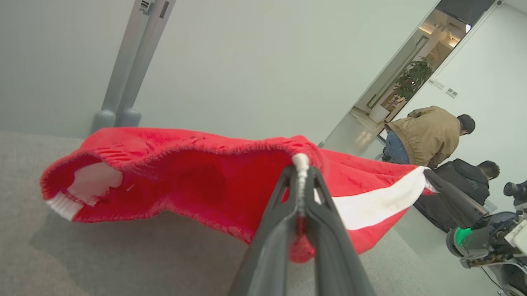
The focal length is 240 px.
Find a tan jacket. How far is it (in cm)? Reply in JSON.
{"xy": [428, 130], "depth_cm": 184.1}
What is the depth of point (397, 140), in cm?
200.4
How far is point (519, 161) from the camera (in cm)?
239.9
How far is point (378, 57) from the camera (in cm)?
97.3
